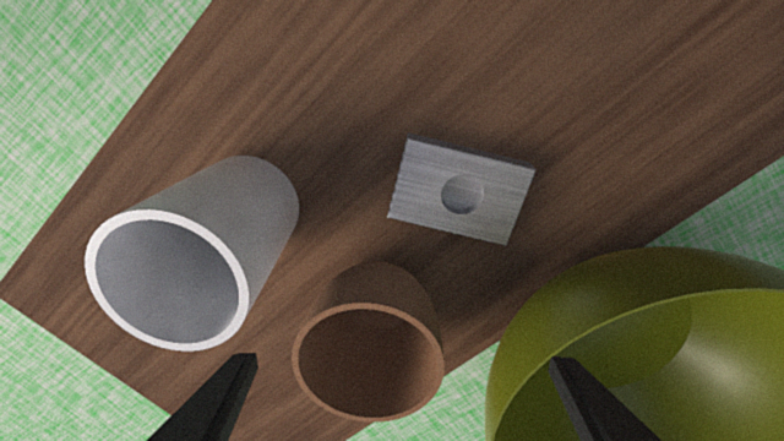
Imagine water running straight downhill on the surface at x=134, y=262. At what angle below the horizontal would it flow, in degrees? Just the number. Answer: 88
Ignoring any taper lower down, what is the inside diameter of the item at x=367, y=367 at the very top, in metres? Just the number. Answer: 0.064
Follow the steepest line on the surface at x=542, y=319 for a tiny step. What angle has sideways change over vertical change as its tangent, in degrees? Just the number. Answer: 7
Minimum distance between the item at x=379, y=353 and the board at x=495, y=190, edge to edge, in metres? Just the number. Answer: 0.025
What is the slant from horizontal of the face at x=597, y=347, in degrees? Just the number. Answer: 0
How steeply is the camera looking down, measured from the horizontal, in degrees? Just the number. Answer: 66
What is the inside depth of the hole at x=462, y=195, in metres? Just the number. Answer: 0.007
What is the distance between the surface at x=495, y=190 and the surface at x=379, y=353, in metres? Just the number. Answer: 0.113
